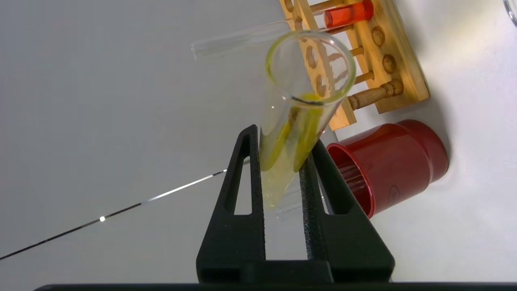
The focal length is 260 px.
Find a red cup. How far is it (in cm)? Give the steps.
Position in the image: (390, 160)
Edge pixels: (375, 128), (410, 197)
Apparent size = √((410 − 375)² + (197 − 128)²) = 77 px
True size ≈ 7.2 cm
Distance = focal length × true size ÷ apparent size = 260 × 7.2 ÷ 77 = 24.3 cm
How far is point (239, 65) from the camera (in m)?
0.441
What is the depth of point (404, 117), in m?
0.280
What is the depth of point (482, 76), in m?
0.190
